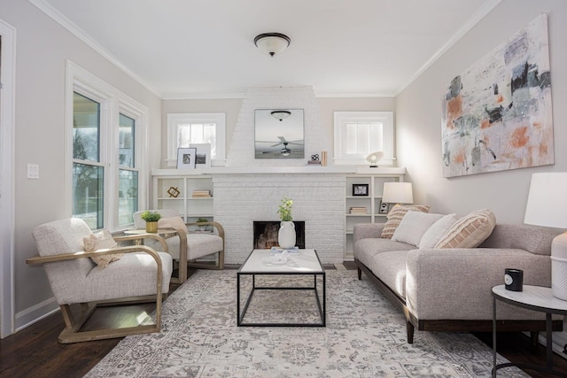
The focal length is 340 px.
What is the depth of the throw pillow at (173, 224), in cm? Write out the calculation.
Edge pixels: (158, 223), (187, 228)
True size ≈ 37.4 cm
Size in the image = √((187 - 158)² + (228 - 223)²) = 29 px
Distance from the camera = focal length × true size / size in the image = 340 × 37.4 / 29 = 438.5 cm
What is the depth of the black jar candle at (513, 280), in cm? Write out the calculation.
Edge pixels: (513, 268), (513, 291)
True size ≈ 12.4 cm
Size in the image = 291 - 268 = 23 px
Distance from the camera = focal length × true size / size in the image = 340 × 12.4 / 23 = 183.3 cm
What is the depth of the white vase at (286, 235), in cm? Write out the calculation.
Edge pixels: (286, 221), (286, 249)
True size ≈ 29.6 cm
Size in the image = 249 - 221 = 28 px
Distance from the camera = focal length × true size / size in the image = 340 × 29.6 / 28 = 359.4 cm
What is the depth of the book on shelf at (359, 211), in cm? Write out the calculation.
Edge pixels: (348, 210), (367, 210)
True size ≈ 29.5 cm
Size in the image = 367 - 348 = 19 px
Distance from the camera = focal length × true size / size in the image = 340 × 29.5 / 19 = 527.9 cm
